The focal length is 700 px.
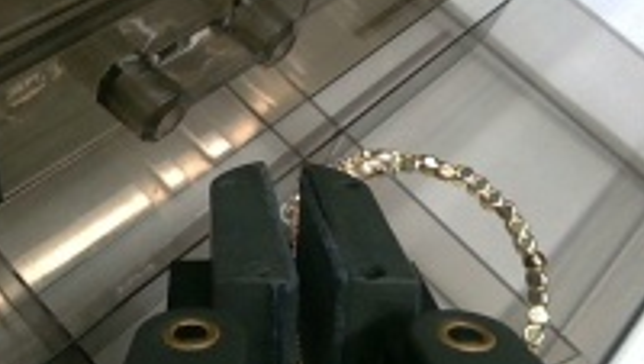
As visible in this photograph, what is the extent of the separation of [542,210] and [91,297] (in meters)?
0.115

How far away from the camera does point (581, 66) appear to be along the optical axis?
0.222 m

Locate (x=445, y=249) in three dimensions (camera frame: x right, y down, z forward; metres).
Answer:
(0.029, 0.016, 0.173)

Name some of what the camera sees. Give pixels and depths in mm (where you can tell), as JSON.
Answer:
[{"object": "gold beaded bracelet", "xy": [491, 220]}, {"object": "open drawer", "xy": [568, 146], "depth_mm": 203}]

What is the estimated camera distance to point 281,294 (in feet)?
0.255

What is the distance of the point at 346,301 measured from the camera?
0.078 metres

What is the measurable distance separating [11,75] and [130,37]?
2.0 centimetres

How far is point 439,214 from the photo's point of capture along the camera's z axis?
7.01 inches

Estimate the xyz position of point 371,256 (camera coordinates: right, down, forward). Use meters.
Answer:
(0.005, 0.009, 0.083)

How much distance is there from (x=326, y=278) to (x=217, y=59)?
0.046 metres

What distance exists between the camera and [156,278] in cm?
14.7

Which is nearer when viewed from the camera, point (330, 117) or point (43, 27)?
point (43, 27)

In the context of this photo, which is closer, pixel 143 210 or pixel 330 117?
pixel 143 210

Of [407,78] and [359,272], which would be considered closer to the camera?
[359,272]

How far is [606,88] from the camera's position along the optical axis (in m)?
0.220

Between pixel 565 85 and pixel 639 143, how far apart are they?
2.6 centimetres

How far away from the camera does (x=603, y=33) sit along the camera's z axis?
0.233 meters

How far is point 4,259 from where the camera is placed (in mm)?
138
